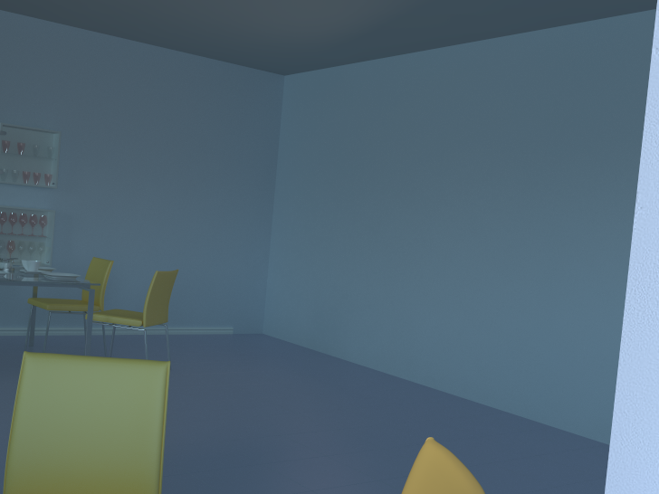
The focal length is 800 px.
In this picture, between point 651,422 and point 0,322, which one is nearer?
point 651,422

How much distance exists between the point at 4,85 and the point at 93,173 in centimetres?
94

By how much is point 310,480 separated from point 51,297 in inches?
157

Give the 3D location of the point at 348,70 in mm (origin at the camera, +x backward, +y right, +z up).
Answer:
(-6951, 170, 1519)

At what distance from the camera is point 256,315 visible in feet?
25.5

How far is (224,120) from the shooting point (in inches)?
293

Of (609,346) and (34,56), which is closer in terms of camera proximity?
(609,346)

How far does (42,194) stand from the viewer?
6536 millimetres

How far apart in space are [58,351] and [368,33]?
10.6 ft

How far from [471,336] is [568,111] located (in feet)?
5.25

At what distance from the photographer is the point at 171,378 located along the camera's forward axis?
5.26 meters

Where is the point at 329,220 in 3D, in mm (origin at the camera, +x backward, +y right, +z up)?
(-6973, -2, 230)

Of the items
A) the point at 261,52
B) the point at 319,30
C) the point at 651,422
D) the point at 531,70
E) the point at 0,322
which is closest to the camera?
the point at 651,422

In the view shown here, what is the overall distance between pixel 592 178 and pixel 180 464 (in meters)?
2.88

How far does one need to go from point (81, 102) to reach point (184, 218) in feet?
4.31

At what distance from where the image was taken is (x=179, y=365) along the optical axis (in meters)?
5.74

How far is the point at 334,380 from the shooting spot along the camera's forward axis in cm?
568

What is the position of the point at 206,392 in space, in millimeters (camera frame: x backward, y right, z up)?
(-4934, -752, -893)

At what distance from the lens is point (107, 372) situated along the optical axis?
1946mm

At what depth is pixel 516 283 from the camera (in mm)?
5086

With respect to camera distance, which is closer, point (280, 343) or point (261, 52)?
point (261, 52)

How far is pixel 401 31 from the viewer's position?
569 centimetres

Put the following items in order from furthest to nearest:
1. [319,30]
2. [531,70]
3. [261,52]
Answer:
[261,52] > [319,30] > [531,70]
